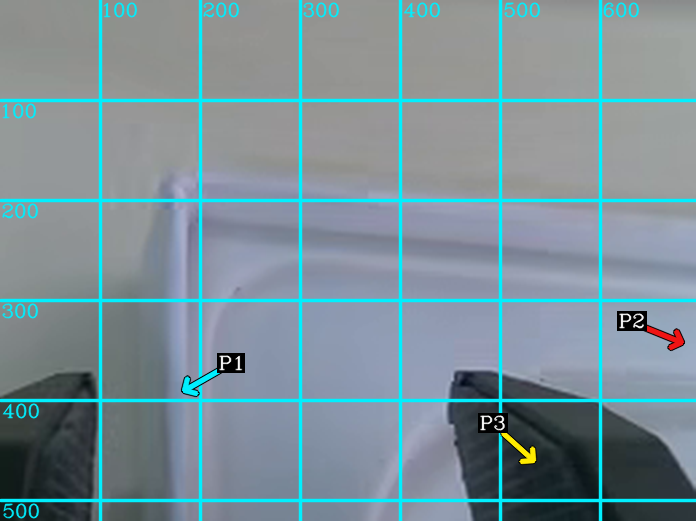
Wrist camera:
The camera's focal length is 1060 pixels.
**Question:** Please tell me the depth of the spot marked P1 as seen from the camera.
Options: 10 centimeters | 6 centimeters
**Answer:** 10 centimeters

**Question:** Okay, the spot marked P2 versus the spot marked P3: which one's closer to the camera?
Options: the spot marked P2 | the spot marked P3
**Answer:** the spot marked P3

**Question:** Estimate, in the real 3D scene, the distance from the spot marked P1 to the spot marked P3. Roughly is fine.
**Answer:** 4 centimeters

